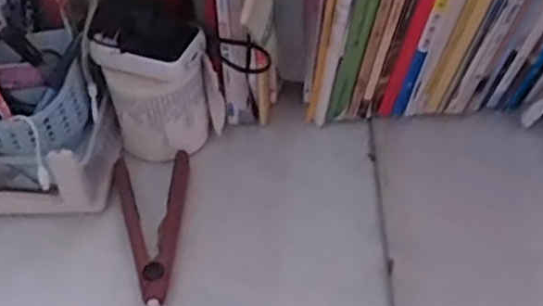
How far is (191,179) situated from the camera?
69.7 cm

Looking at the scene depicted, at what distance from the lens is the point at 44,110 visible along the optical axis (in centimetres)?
66.5

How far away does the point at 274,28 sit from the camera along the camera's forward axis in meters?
0.70

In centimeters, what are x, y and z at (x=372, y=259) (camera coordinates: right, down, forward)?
(8.9, 9.3, 64.4)

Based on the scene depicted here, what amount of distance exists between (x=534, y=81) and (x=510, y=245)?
16.9cm

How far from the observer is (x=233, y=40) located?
0.69 m

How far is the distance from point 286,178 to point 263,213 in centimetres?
4.8

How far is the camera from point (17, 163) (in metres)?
0.69

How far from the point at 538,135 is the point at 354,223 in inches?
8.50

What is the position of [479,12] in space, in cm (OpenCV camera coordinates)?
(19.5, -13.1, 67.4)

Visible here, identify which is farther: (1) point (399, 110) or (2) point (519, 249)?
(1) point (399, 110)

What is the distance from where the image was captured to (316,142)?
0.73 m

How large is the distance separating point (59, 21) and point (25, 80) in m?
0.06

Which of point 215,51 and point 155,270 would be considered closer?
point 155,270

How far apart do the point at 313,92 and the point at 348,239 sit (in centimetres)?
17.8

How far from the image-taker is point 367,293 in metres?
0.62

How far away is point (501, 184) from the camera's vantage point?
0.70m

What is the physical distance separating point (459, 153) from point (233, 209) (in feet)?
0.77

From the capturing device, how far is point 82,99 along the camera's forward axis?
2.249 ft

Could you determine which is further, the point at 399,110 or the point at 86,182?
the point at 399,110

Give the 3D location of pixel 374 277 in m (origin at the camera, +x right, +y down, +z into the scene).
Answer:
(0.089, 0.107, 0.629)
